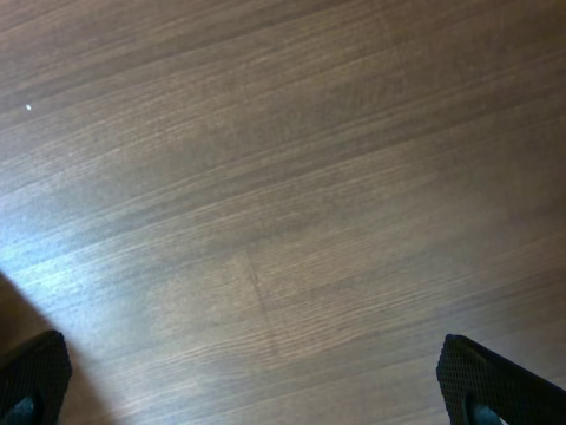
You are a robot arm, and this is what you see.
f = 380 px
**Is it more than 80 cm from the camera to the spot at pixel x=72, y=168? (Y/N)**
N

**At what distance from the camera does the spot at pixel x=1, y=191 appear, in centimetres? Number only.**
31.3

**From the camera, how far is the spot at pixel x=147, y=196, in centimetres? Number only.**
31.5

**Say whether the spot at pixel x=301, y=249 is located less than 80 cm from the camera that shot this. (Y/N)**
Y

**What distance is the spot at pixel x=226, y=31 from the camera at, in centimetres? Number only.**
30.9

